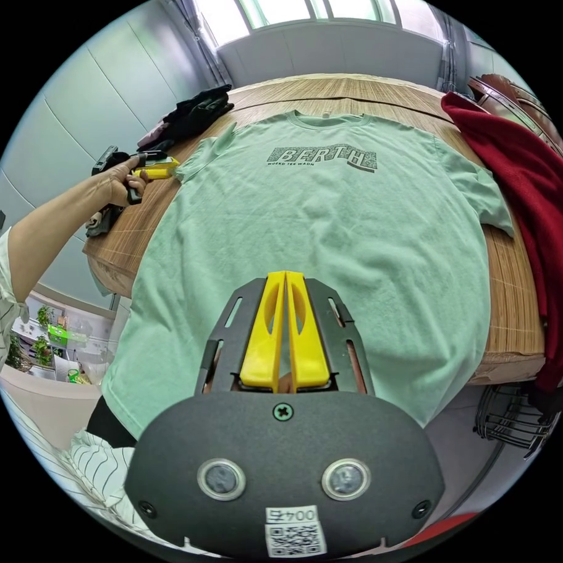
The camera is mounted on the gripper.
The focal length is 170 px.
Camera distance of the surface at (188, 154)? Answer: 0.560 m.
If I'm looking through this camera, how far away is the surface at (389, 359)? Answer: 0.185 m.
Which would the camera see as farther away: the surface at (192, 152) or the surface at (394, 200)? Answer: The surface at (192, 152).
How much distance separates the camera from the surface at (341, 267)? Answer: 0.246 m.
Checking: how far is the surface at (354, 223) from my camera right now? Answer: 0.268 m.
please estimate depth for the surface at (395, 252) Answer: 0.233 m.
